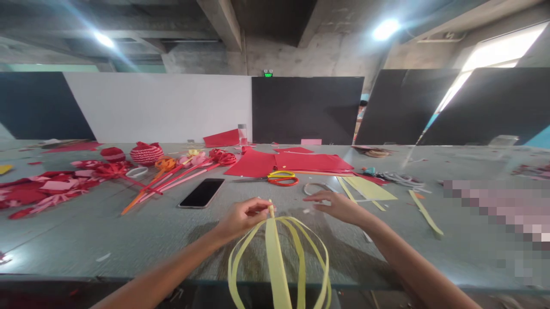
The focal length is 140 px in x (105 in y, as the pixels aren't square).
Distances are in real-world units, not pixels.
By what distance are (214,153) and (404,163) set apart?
0.907m

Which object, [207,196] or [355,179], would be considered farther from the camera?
[355,179]

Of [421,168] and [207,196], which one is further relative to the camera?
[421,168]

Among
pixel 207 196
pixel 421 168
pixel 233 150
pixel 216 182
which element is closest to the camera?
pixel 207 196

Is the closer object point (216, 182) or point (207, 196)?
point (207, 196)

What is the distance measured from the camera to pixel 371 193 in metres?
0.435

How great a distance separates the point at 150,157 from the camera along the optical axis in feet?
2.019

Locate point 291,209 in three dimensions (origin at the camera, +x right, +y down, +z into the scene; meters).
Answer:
(0.056, 0.189, 0.362)

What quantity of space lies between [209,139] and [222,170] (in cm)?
58.7

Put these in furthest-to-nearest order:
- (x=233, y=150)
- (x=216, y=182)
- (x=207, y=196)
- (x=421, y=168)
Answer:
(x=233, y=150), (x=421, y=168), (x=216, y=182), (x=207, y=196)

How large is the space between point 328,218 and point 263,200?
181mm

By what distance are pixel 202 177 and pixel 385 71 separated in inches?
47.03

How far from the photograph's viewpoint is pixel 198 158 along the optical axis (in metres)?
0.600

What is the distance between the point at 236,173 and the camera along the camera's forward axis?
0.555 m

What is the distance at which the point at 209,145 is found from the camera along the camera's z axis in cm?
101.7

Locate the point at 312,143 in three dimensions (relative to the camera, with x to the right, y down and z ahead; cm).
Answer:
(32.6, -13.1, 104.8)

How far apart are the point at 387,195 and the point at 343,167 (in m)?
0.205

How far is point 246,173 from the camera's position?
55.9 cm

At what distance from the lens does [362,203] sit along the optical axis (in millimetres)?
391

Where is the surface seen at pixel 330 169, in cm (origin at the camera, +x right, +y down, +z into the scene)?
(25.6, 7.8, 58.5)

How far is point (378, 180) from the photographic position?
50.7 cm

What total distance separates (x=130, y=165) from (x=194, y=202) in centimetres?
52.0

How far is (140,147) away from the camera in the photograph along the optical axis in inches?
23.95
